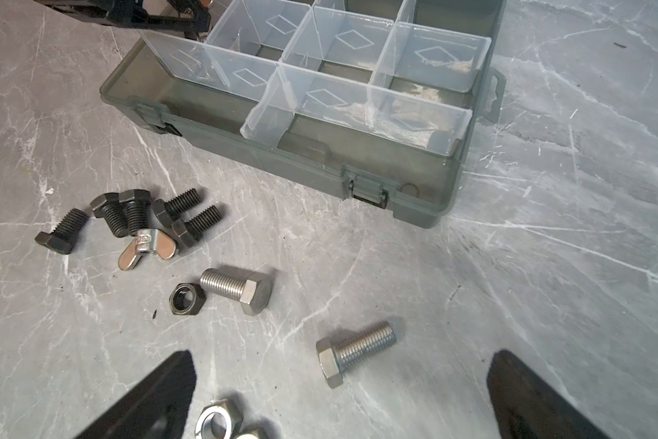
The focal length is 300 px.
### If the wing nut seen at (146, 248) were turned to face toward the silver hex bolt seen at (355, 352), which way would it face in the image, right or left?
right

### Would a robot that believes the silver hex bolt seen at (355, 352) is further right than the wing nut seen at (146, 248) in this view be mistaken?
no

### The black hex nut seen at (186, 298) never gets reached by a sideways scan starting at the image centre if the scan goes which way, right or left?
right

